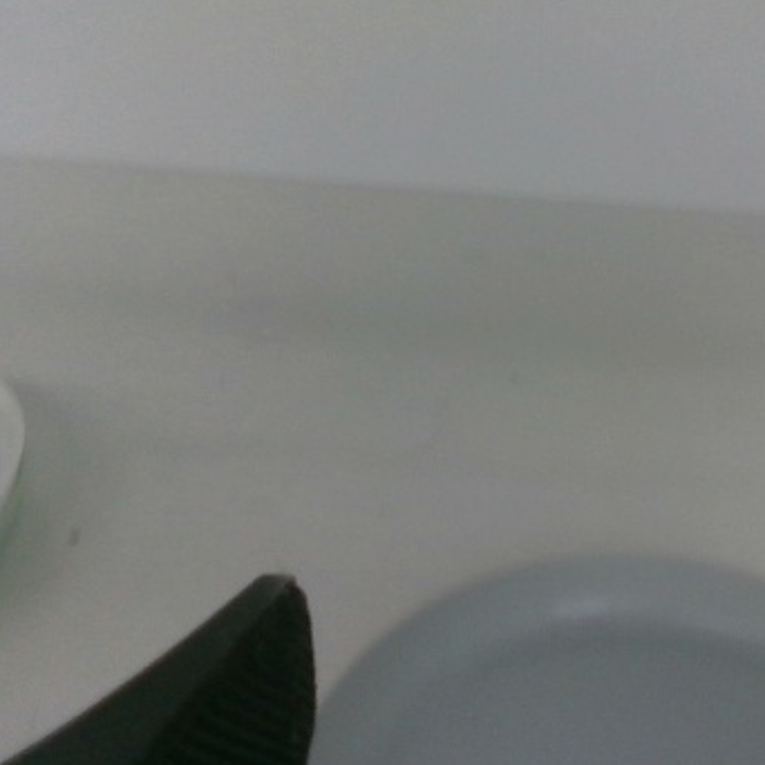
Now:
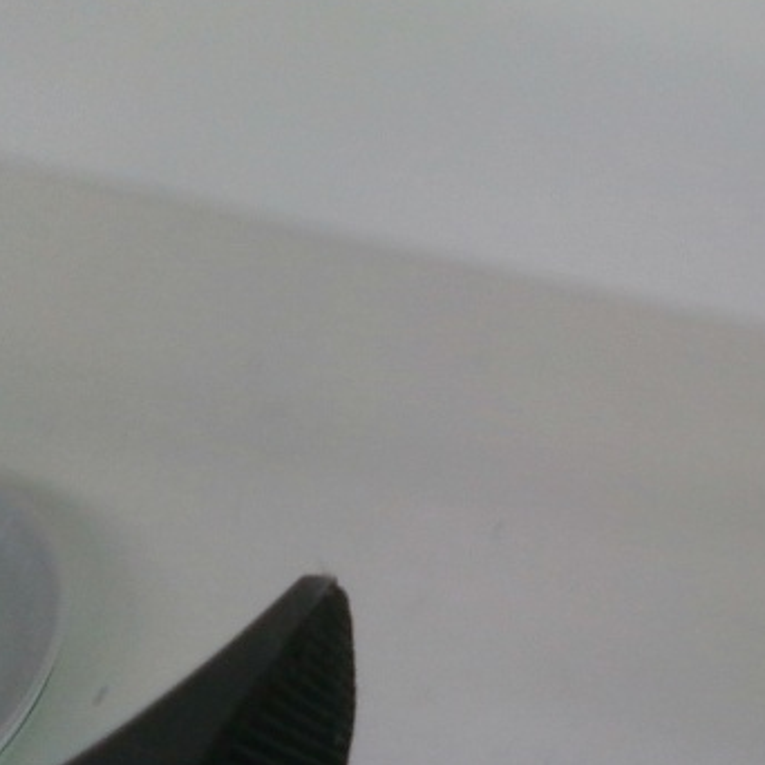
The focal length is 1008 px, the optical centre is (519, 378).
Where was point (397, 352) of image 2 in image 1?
[386, 251]
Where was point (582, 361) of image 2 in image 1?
[584, 244]
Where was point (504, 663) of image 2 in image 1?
[534, 479]
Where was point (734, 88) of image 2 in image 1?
out of view
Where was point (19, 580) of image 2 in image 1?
out of view
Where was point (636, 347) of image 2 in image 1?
[639, 231]
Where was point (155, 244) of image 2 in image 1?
[125, 191]
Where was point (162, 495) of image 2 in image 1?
[139, 373]
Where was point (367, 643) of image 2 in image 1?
[378, 473]
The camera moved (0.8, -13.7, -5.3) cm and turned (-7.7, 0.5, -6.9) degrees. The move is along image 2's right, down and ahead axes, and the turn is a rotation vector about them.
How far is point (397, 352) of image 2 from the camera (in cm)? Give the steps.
Match in image 1: (386, 251)
Lens distortion: small
Without the rotation = (386, 251) rotated by (7.7, -0.5, 6.9) degrees = (398, 94)
Shift in y = 94 - 352 = -258 px
Pixels from centre = 94 - 378 = -284 px
Depth = (focal length * move down - pixels from centre * move ahead) / shift = (1008 * (-13.7) - (-284) * (-5.3)) / (-258) = (-13809.6 - 1505.2) / (-258) = -15314.8 / (-258) = 59.4 cm
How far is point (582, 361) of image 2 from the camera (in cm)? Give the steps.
Match in image 1: (584, 244)
Lens distortion: small
Without the rotation = (584, 244) rotated by (7.7, -0.5, 6.9) degrees = (601, 112)
Shift in y = 112 - 361 = -249 px
Pixels from centre = 112 - 378 = -266 px
Depth = (focal length * move down - pixels from centre * move ahead) / shift = (1008 * (-13.7) - (-266) * (-5.3)) / (-249) = (-13809.6 - 1409.8) / (-249) = -15219.4 / (-249) = 61.1 cm
